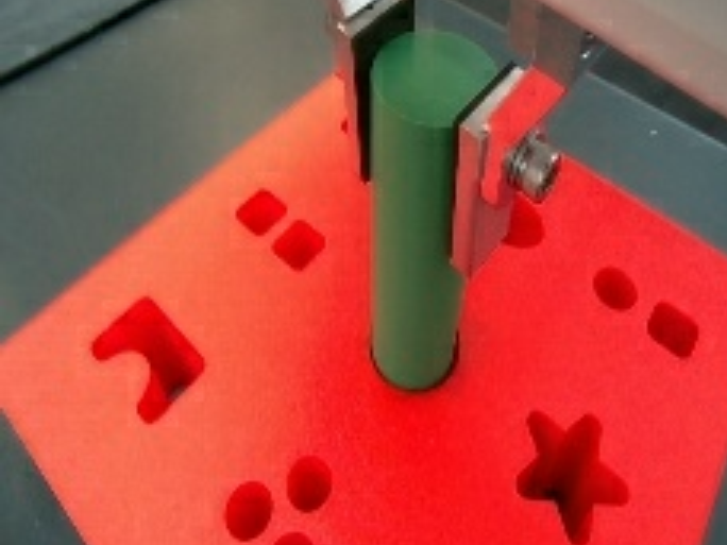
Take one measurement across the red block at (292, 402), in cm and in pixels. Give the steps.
Physical span ≈ 24.8 cm
Opposite edges: (35, 322), (701, 531)
Span in pixels = √((701 − 35)² + (531 − 322)²) = 698 px
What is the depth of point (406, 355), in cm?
17.1
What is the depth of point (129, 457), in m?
0.167
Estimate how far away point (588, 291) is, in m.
0.207
